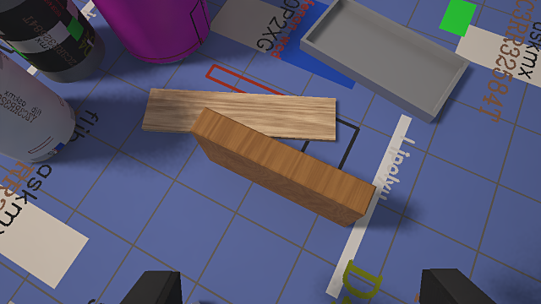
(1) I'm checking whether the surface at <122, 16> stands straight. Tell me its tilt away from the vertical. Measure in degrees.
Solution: 0 degrees.
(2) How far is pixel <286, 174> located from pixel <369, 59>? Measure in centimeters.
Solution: 14 centimetres.
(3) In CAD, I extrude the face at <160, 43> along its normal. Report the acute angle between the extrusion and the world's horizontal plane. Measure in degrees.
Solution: 0 degrees.
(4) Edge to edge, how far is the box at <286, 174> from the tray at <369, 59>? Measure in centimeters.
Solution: 8 centimetres.
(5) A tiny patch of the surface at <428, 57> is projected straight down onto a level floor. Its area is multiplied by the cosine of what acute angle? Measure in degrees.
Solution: 2 degrees.
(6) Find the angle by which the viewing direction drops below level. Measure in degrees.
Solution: 70 degrees.
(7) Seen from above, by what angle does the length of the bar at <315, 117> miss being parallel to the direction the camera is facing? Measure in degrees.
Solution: 81 degrees.
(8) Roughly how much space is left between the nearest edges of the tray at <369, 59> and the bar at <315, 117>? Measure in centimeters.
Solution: 2 centimetres.
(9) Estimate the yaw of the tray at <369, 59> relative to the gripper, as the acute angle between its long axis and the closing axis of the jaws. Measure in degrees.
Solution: 37 degrees.
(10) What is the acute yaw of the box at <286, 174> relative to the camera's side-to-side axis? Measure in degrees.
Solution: 27 degrees.
